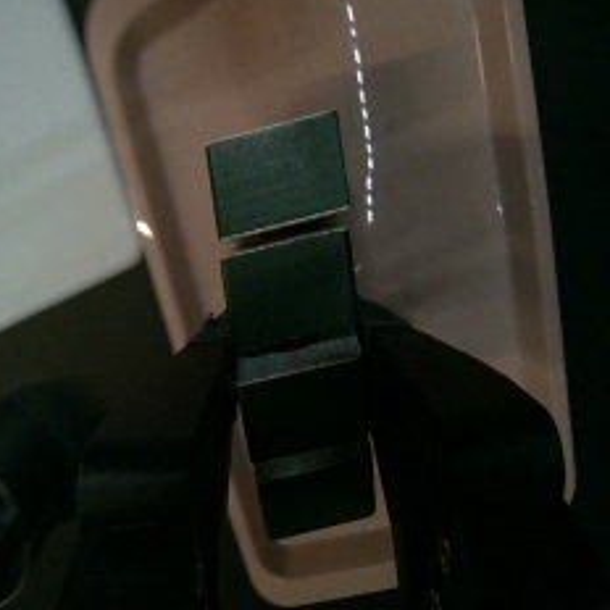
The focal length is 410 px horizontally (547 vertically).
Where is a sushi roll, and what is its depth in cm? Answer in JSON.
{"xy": [280, 187], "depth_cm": 9.8}
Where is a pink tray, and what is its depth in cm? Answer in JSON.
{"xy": [461, 201], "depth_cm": 17.0}
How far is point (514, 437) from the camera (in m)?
0.072
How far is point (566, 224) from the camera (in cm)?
17.2
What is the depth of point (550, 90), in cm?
16.1
